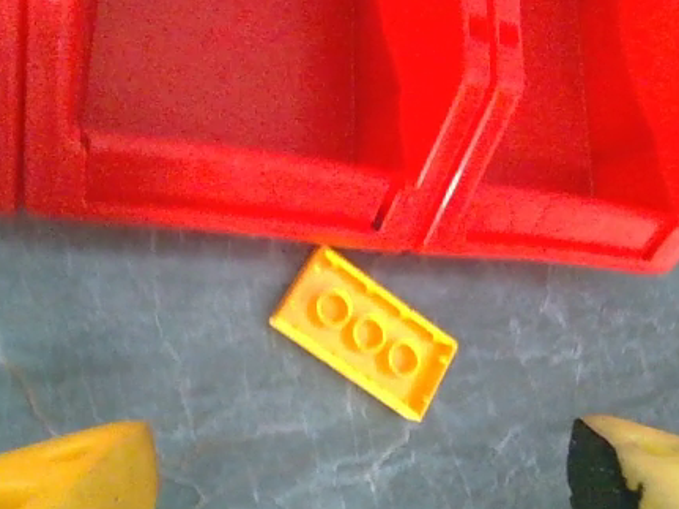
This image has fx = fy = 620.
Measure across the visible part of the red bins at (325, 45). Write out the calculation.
True size: about 12.0 cm
Endpoints: (29, 45), (489, 45)
Apparent size = 489 - 29 = 460 px
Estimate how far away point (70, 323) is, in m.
0.193
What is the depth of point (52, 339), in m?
0.190
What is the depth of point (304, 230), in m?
0.195
